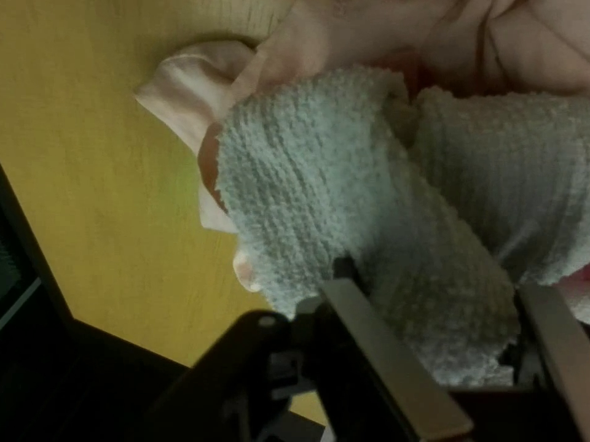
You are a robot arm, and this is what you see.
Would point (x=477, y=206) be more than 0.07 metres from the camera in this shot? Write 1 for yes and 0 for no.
1
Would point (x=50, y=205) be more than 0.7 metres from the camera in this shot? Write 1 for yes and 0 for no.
0
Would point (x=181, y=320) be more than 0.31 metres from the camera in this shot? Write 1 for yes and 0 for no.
1
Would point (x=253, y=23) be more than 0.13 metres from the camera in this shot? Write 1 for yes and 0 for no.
1
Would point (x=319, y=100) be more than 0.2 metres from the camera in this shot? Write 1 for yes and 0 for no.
0
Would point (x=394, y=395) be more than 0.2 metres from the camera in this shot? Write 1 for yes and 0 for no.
0
